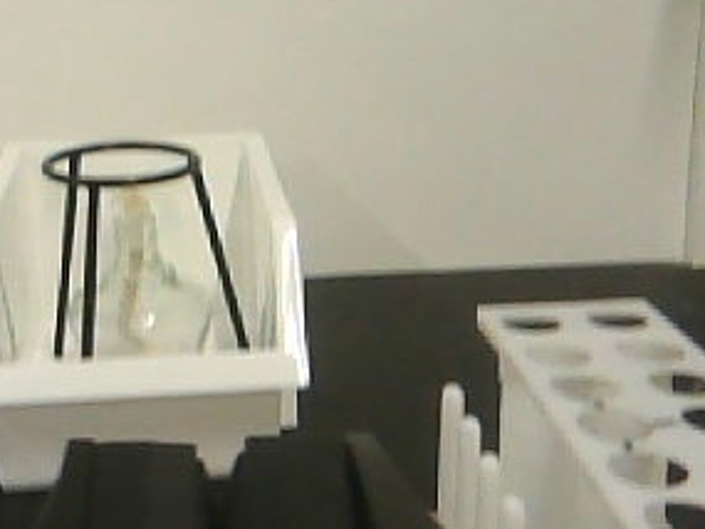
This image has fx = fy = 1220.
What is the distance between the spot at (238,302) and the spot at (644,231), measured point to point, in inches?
12.8in

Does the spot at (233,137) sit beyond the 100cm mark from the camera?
no

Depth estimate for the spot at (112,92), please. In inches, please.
30.2in

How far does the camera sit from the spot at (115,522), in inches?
3.9in

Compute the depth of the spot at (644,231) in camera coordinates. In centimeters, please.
85.2cm

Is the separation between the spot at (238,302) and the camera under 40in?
yes

